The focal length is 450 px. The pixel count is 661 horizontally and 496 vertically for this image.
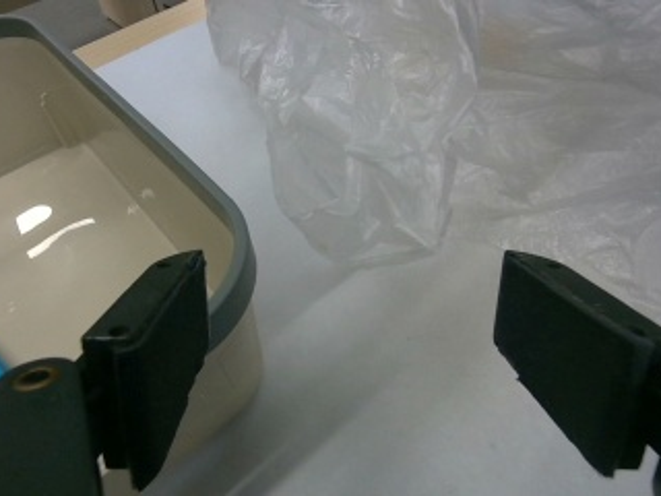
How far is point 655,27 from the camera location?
35.6cm

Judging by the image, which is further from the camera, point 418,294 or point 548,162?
point 548,162

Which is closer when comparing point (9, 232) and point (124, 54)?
point (9, 232)

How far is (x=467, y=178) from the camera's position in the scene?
0.906 ft

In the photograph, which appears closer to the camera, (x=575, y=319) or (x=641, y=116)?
(x=575, y=319)

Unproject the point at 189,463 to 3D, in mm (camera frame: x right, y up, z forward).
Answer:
(-59, -90, 184)

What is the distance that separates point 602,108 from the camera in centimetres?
30.7

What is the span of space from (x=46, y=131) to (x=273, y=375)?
23.8 centimetres

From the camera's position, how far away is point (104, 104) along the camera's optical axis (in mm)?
210

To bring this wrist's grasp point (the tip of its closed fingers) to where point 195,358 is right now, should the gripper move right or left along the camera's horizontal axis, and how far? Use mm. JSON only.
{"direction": "left", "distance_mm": 33}

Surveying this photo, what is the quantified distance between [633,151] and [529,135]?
61mm

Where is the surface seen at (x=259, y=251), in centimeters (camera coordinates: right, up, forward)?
(-4.0, -0.2, 25.1)

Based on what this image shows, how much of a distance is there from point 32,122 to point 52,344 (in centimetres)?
16.5

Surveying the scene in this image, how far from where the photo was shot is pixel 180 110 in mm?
337

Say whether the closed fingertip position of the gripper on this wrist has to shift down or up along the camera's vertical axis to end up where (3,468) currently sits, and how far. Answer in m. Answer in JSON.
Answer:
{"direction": "down", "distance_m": 0.017}

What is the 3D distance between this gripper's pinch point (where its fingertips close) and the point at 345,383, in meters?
0.104

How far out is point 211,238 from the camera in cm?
18.1

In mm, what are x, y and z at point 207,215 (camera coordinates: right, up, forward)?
(-47, 12, 170)

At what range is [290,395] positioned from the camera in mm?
200

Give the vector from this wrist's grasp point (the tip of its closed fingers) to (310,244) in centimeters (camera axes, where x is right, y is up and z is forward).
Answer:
(-1.7, 0.9, 13.5)

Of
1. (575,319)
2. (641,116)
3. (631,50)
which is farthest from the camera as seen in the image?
(631,50)

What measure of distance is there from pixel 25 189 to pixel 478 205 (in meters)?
0.287

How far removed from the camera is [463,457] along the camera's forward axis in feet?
0.598

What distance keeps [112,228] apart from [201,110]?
0.122m

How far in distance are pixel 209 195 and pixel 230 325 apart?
0.160 feet

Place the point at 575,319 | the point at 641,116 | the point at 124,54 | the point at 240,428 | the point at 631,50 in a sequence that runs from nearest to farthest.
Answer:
1. the point at 575,319
2. the point at 240,428
3. the point at 641,116
4. the point at 631,50
5. the point at 124,54

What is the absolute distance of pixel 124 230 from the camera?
0.260m
